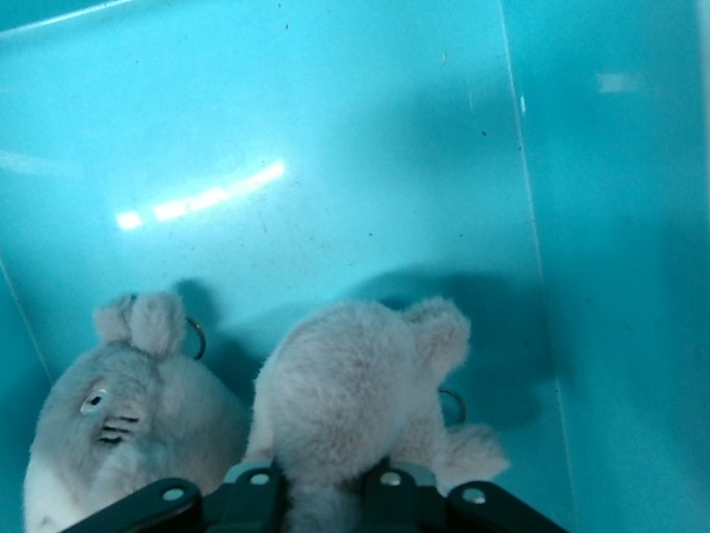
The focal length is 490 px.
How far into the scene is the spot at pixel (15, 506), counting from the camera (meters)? Looks like 0.195 meters.
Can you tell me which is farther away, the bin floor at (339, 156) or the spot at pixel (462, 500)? Looks like the bin floor at (339, 156).
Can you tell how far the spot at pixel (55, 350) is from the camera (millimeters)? Its depth is about 217 millimeters.
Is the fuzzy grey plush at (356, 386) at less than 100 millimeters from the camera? nope
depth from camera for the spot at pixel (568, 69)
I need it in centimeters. The depth is 13.9 centimeters.
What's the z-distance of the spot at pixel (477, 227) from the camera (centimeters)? Close to 19.3 centimeters.
